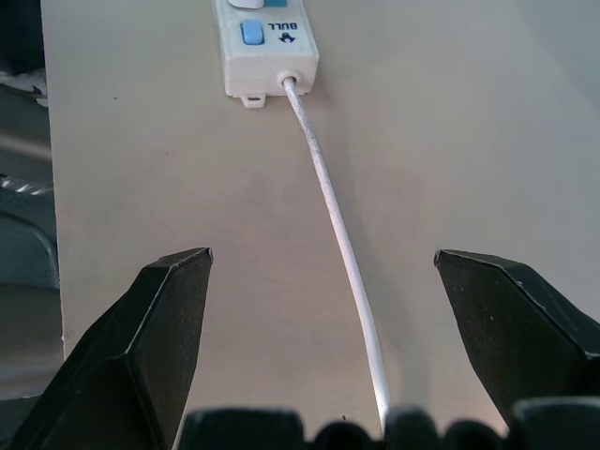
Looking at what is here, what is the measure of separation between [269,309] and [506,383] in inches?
4.86

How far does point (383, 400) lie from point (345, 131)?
6.13 inches

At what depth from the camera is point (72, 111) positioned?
0.695 ft

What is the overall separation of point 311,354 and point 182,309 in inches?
4.37

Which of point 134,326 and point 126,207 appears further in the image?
point 126,207

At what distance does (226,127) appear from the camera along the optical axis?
0.22 metres

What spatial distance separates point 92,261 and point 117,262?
1.2 centimetres

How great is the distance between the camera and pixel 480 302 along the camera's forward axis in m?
0.08

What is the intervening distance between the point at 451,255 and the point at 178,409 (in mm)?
73

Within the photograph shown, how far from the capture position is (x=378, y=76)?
260 millimetres

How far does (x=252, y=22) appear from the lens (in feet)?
0.69

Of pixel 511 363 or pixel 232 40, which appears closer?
pixel 511 363

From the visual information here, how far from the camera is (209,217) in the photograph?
19.9cm

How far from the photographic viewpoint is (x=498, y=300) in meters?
0.07

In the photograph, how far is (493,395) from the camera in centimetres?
7.8

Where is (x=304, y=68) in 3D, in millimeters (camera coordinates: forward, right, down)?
(218, 5, -92)

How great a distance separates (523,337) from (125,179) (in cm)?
19.4

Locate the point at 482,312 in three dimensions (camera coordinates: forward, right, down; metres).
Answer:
(0.081, 0.041, 0.019)

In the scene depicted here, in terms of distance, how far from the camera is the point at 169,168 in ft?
0.68

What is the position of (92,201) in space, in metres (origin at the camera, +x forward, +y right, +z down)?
(0.192, -0.106, -0.012)

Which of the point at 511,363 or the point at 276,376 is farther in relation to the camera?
the point at 276,376
